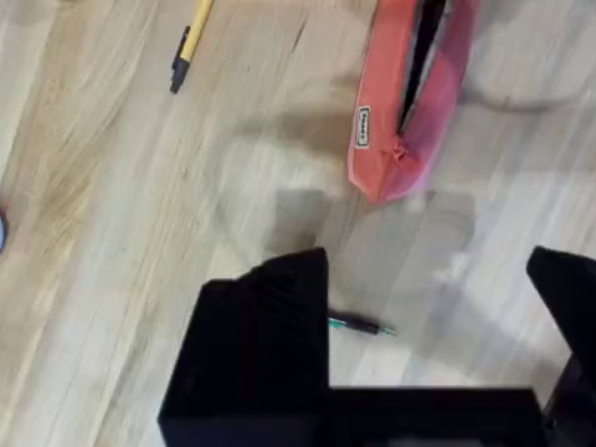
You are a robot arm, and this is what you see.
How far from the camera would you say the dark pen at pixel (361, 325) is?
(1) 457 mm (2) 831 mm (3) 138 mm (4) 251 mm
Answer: 1
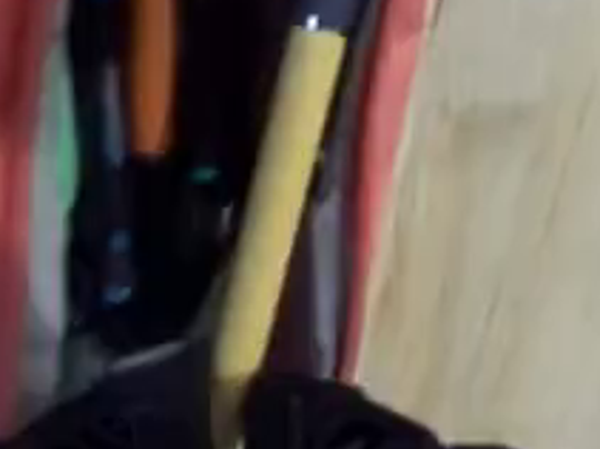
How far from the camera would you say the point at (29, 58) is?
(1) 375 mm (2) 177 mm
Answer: 2
